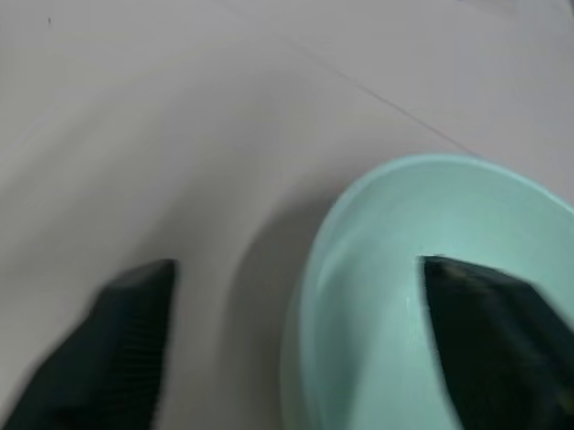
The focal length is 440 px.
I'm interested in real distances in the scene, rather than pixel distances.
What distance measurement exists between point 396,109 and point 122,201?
175mm

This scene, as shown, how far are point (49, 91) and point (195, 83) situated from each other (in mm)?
64

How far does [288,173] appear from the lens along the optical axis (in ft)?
0.642

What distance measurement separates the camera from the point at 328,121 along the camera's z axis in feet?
0.756

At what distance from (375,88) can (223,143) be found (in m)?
0.121

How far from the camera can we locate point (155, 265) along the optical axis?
0.293 feet

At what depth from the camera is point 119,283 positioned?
7.9 centimetres

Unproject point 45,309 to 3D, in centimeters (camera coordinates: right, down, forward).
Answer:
(-7.2, 2.8, 12.4)

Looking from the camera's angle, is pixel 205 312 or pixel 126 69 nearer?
pixel 205 312

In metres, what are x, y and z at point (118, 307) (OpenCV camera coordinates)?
(-0.029, 0.016, 0.072)

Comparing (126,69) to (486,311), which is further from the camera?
(126,69)

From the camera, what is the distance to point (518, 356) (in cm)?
6.6

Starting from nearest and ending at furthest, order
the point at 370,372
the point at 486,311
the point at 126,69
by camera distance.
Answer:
the point at 486,311 → the point at 370,372 → the point at 126,69

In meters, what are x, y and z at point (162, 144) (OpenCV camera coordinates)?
(-0.051, -0.029, 0.175)

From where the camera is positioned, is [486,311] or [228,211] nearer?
[486,311]

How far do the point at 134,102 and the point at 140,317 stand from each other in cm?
13.1

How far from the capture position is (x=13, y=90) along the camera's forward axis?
0.524 ft

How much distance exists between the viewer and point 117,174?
159mm

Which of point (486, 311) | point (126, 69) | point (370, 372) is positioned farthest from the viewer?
point (126, 69)

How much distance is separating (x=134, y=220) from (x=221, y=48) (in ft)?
0.384

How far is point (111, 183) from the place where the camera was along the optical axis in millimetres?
156

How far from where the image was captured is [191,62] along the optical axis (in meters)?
0.210

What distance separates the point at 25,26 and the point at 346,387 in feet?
0.628
